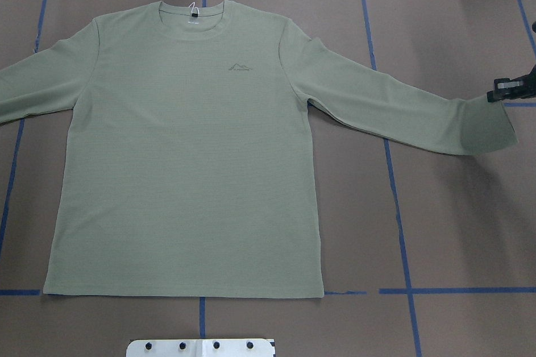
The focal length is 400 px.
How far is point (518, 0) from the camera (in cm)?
101.9
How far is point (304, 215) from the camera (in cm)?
80.7
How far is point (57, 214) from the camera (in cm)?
80.3
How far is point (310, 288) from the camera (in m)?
0.755
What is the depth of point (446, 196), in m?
0.828
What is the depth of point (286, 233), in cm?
79.4
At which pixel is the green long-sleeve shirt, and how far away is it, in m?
(187, 167), 0.845 m
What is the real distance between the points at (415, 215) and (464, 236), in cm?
10.0
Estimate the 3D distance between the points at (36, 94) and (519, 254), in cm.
106.2
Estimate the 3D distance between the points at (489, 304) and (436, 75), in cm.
50.1
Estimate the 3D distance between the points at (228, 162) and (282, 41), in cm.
34.3
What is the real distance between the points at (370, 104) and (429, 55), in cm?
20.7
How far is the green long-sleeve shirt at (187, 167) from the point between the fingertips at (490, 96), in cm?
62.5
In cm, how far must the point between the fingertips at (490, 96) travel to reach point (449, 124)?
10.9
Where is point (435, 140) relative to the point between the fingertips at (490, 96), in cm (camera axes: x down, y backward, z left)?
8.6, -7.5, 6.9
